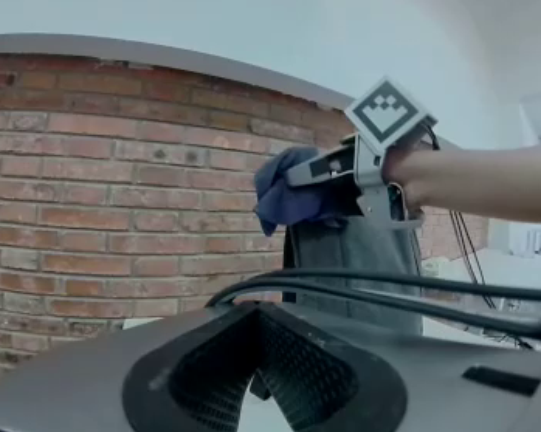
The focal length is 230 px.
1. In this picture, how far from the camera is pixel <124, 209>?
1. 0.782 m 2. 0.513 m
2.
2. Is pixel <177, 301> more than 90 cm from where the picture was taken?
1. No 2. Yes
1.
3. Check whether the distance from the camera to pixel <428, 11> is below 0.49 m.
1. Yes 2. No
2.
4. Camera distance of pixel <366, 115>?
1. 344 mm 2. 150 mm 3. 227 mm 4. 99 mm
3.
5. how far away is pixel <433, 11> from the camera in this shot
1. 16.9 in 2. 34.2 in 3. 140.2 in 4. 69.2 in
2.
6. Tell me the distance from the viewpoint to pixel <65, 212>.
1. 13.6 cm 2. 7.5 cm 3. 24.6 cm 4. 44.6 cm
4.
